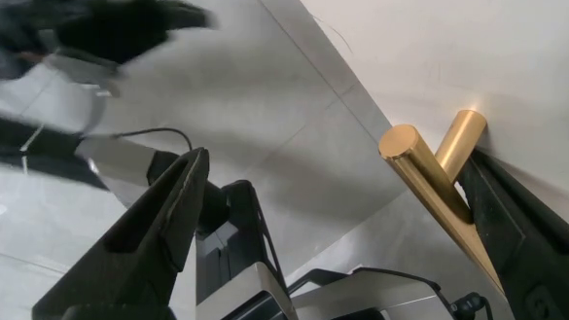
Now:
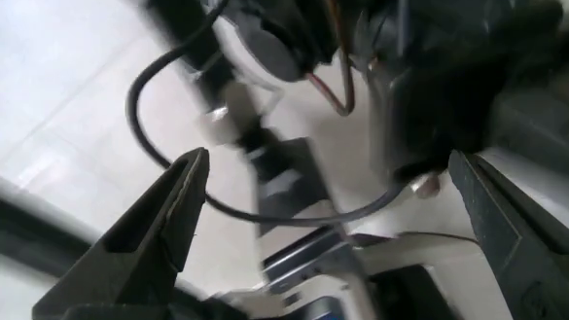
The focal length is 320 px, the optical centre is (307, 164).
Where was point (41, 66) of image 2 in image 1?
out of view
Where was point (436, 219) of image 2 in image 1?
[379, 256]
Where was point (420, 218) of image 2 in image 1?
[366, 254]
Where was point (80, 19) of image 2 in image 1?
out of view
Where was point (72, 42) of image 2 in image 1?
out of view
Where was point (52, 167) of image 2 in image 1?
out of view
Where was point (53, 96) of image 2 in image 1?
out of view
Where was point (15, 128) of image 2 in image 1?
out of view
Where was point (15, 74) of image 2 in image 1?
out of view
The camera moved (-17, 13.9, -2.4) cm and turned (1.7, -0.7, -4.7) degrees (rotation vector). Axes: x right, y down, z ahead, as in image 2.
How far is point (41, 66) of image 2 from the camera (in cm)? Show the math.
Match in image 1: out of view, so can't triangulate
Depth ≈ 55.0 cm
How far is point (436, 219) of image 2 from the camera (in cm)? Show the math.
Match in image 1: (379, 256)
Lens distortion: small
With the camera's turn undone = (379, 256) rotated by (-1.7, 0.7, 4.7) degrees = (376, 272)
Parallax in x = 376 − 436 = -60 px
Pixels from centre = 376 − 307 = 69 px
Depth = (focal length × move right − pixels from centre × move ahead) / parallax = (320 × (-17) − 69 × (-2.4)) / (-60) = (-5440 − (-165.6)) / (-60) = -5274.4 / (-60) = 87.9 cm
